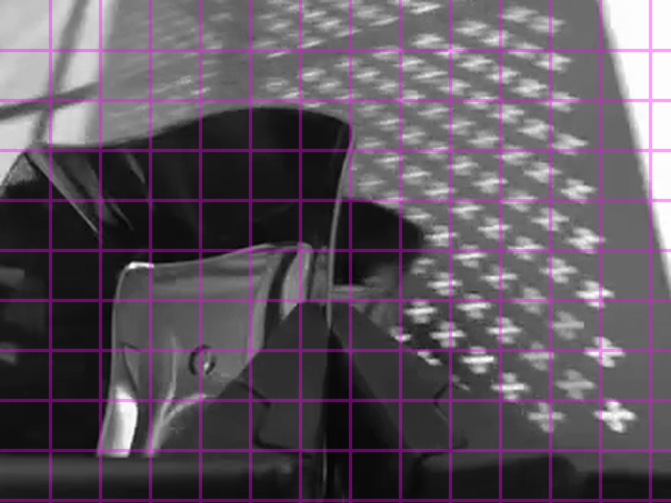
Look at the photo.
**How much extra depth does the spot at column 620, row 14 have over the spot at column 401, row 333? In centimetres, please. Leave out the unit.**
18.5

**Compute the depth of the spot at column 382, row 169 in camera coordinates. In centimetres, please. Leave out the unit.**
21.6

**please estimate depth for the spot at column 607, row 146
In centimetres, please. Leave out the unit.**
18.9

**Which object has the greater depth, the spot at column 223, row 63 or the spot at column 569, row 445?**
spot at column 223, row 63

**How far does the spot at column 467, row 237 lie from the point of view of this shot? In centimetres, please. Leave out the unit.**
19.5

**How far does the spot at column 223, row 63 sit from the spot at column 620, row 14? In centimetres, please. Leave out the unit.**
25.0

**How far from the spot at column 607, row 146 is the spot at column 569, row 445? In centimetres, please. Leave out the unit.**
8.7

